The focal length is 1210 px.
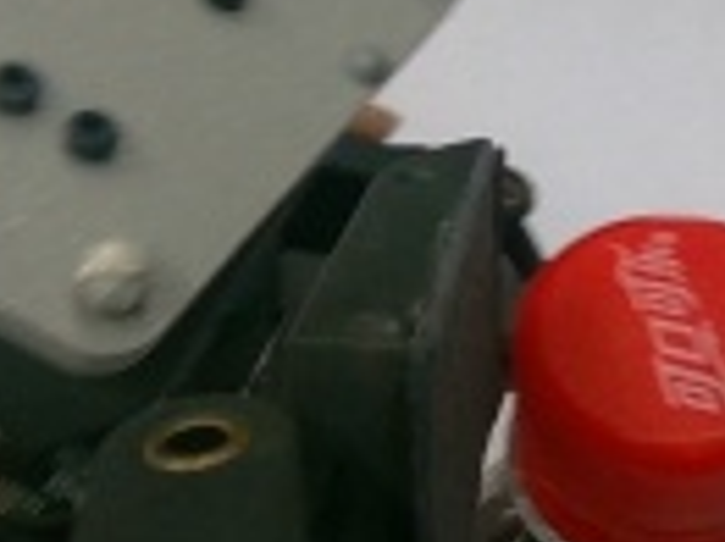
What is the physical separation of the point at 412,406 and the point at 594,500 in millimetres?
43

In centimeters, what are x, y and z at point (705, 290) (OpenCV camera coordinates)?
(3.3, 0.2, 11.4)

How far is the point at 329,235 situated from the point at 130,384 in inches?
1.50

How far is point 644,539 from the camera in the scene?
11.2 centimetres

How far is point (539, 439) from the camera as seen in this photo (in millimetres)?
115

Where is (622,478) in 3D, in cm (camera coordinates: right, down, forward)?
(2.3, 1.9, 10.8)

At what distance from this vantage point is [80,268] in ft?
0.344

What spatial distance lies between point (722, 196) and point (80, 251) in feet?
0.953

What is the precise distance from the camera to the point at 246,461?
0.229 feet

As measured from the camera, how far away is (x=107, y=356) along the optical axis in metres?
0.104

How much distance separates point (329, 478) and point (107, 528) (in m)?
0.016

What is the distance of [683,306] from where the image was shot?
113 millimetres

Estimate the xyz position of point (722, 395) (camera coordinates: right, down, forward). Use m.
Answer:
(0.032, 0.011, 0.106)

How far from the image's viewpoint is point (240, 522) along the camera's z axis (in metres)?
0.065

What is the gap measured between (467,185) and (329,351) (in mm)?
44

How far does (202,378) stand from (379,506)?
3.39 inches

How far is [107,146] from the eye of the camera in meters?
0.108

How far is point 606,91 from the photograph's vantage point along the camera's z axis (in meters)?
0.402
